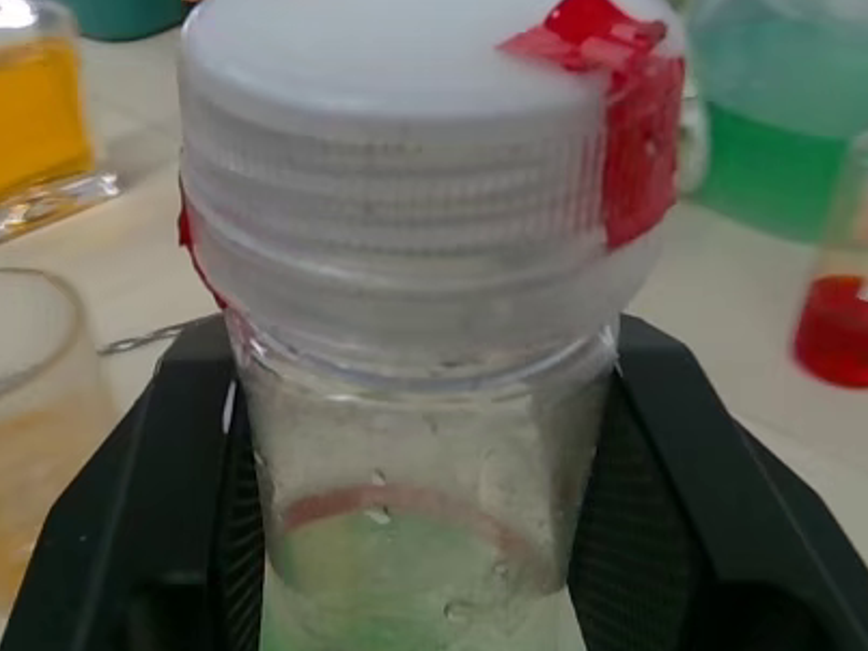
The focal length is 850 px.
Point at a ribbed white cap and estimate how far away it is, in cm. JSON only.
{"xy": [393, 177], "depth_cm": 5.5}
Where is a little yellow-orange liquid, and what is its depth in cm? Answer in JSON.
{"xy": [1, 113], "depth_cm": 43.9}
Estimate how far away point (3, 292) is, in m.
0.273
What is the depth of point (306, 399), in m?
0.068
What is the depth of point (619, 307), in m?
0.065
